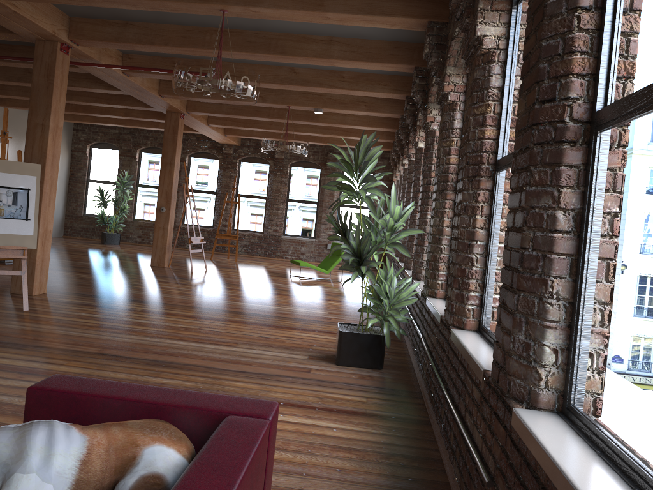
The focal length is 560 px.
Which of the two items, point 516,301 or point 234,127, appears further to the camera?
point 234,127

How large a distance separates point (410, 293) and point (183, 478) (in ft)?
12.1

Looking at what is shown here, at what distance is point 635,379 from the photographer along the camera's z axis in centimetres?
149

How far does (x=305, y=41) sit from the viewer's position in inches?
259

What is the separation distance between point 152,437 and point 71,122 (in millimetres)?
16436

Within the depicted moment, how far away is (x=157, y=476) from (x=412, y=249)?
21.2 ft

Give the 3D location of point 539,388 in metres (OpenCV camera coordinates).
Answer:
(0.74, 0.59, 1.96)

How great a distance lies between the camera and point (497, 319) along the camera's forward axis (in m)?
2.33

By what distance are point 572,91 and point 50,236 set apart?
671cm

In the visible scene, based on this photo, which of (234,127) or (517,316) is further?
(234,127)

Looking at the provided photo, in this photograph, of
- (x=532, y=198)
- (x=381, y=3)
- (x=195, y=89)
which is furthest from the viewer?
(x=195, y=89)

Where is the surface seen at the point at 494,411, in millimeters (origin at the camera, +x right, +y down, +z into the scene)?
(672, 769, 2259)

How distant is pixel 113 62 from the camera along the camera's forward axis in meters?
7.99

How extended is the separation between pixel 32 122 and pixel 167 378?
429 cm

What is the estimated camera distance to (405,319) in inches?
200

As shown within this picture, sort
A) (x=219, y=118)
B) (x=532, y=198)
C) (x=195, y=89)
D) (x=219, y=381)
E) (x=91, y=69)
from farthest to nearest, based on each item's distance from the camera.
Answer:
(x=219, y=118)
(x=91, y=69)
(x=195, y=89)
(x=219, y=381)
(x=532, y=198)

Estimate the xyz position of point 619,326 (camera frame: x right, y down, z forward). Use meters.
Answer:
(0.84, 0.31, 1.61)

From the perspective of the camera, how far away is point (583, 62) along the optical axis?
195 cm

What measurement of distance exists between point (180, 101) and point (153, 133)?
5.77 m

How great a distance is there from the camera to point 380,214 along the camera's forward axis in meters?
5.39

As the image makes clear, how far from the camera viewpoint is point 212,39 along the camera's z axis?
6663mm

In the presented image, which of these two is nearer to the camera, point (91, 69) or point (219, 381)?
point (219, 381)

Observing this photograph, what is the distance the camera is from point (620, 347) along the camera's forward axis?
1594mm
